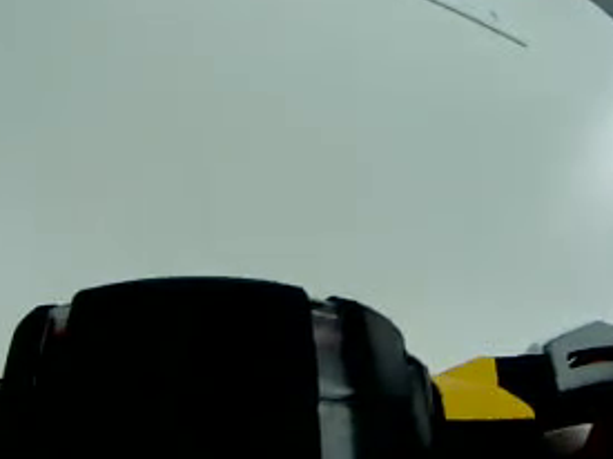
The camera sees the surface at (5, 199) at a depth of 13.8 cm.
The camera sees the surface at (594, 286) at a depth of 25.1 cm.
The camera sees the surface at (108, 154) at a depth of 16.6 cm.
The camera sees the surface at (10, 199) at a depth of 13.9 cm.
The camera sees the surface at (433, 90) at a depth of 29.0 cm.
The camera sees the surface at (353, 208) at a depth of 20.2 cm.
